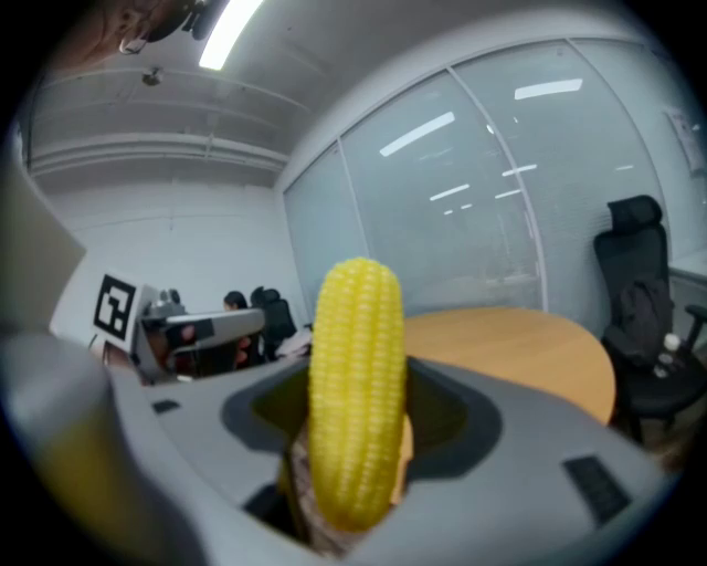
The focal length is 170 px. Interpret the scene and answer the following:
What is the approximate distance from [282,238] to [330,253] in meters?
0.966

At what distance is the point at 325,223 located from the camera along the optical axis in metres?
1.569

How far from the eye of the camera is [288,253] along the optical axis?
2.072 m

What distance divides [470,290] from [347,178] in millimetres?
1280

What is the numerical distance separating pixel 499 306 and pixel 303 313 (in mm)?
2026

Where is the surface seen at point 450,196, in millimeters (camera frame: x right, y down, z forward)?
(560, -500, 859)

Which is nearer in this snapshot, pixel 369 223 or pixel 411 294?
pixel 411 294

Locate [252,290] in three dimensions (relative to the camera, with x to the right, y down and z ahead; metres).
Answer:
(-1.199, 0.120, 1.736)

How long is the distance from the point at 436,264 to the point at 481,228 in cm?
34.1

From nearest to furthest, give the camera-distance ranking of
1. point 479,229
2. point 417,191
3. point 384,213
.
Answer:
point 479,229, point 417,191, point 384,213

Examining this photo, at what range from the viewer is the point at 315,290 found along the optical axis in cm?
185.3

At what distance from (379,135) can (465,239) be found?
3.343ft

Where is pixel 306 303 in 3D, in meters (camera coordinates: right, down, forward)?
(-0.624, 0.296, 2.021)

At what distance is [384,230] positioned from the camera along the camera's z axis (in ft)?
3.894

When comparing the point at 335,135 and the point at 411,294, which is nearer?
the point at 411,294

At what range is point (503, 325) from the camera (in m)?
0.552

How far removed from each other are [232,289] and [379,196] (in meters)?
1.750

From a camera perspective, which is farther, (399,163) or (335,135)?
(335,135)

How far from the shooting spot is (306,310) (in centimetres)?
204.9

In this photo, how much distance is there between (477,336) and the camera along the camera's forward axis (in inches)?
21.58

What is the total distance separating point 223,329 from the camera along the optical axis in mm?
133

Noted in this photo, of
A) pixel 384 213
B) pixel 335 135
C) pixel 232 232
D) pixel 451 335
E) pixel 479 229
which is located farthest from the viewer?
pixel 232 232

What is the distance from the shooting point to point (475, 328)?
2.019 feet
